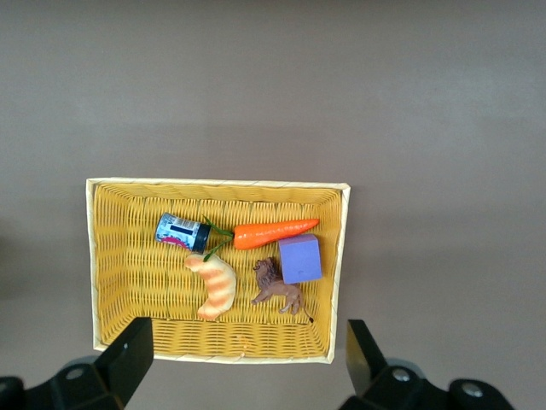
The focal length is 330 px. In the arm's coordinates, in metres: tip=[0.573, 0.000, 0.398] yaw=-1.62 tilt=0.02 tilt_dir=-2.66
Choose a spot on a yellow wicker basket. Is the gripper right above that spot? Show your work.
Yellow wicker basket: at (106, 256)
Where the gripper would land: (264, 211)
Gap right in the picture ≈ -0.253 m
Gap up in the picture ≈ -0.063 m
Picture right, in the arm's axes = (cos(yaw), sin(yaw)) = (cos(-1.62), sin(-1.62)) = (-0.049, -0.999)
Picture up, in the arm's axes = (-sin(yaw), cos(yaw)) = (0.999, -0.049)
Move = gap right × picture right + gap up × picture up = -0.253 × (-0.049, -0.999) + (-0.063) × (0.999, -0.049) = (-0.051, 0.256) m
New position = tip + move = (0.573, 0.000) + (-0.051, 0.256) = (0.522, 0.256) m
Length of the move = √((-0.051)² + 0.256²) = 0.261 m
Lined up (within 0.02 m)? 0.261 ≥ 0.02, so no
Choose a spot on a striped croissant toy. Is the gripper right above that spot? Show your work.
Striped croissant toy: at (217, 287)
Where the gripper would land: (264, 211)
Gap right in the picture ≈ -0.078 m
Gap up in the picture ≈ -0.117 m
Picture right, in the arm's axes = (cos(yaw), sin(yaw)) = (cos(-1.62), sin(-1.62)) = (-0.049, -0.999)
Picture up, in the arm's axes = (-sin(yaw), cos(yaw)) = (0.999, -0.049)
Move = gap right × picture right + gap up × picture up = -0.078 × (-0.049, -0.999) + (-0.117) × (0.999, -0.049) = (-0.113, 0.084) m
New position = tip + move = (0.573, 0.000) + (-0.113, 0.084) = (0.460, 0.084) m
Length of the move = √((-0.113)² + 0.084²) = 0.141 m
Lined up (within 0.02 m)? 0.141 ≥ 0.02, so no
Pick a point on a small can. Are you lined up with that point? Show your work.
Small can: at (181, 231)
Where the gripper would land: (264, 211)
Gap right in the picture ≈ -0.128 m
Gap up in the picture ≈ -0.022 m
Picture right, in the arm's axes = (cos(yaw), sin(yaw)) = (cos(-1.62), sin(-1.62)) = (-0.049, -0.999)
Picture up, in the arm's axes = (-sin(yaw), cos(yaw)) = (0.999, -0.049)
Move = gap right × picture right + gap up × picture up = -0.128 × (-0.049, -0.999) + (-0.022) × (0.999, -0.049) = (-0.016, 0.129) m
New position = tip + move = (0.573, 0.000) + (-0.016, 0.129) = (0.557, 0.129) m
Length of the move = √((-0.016)² + 0.129²) = 0.130 m
Lined up (within 0.02 m)? 0.130 ≥ 0.02, so no
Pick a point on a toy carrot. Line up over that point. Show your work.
Toy carrot: at (273, 233)
Where the gripper would land: (264, 211)
Gap right in the picture ≈ 0.015 m
Gap up in the picture ≈ -0.031 m
Picture right, in the arm's axes = (cos(yaw), sin(yaw)) = (cos(-1.62), sin(-1.62)) = (-0.049, -0.999)
Picture up, in the arm's axes = (-sin(yaw), cos(yaw)) = (0.999, -0.049)
Move = gap right × picture right + gap up × picture up = 0.015 × (-0.049, -0.999) + (-0.031) × (0.999, -0.049) = (-0.032, -0.013) m
New position = tip + move = (0.573, 0.000) + (-0.032, -0.013) = (0.541, -0.013) m
Length of the move = √((-0.032)² + (-0.013)²) = 0.035 m
Lined up to begin with (within 0.02 m)? 0.035 ≥ 0.02, so no
